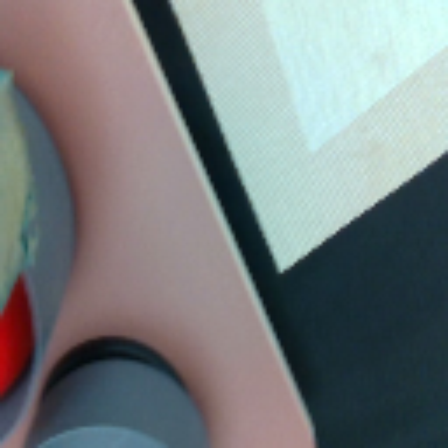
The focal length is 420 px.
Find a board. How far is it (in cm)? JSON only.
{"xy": [176, 211], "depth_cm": 25.3}
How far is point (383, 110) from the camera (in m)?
0.235
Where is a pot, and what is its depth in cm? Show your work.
Location: (113, 393)
Edges: (47, 393), (187, 393)
Span in the image = 187 - 47 = 140 px
Physical span: about 8.4 cm
Depth = focal length * physical span / span in the image = 420 * 8.4 / 140 = 25.2 cm
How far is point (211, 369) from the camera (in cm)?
27.6
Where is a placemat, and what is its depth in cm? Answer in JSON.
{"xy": [334, 89], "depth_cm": 23.2}
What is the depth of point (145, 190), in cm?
25.0
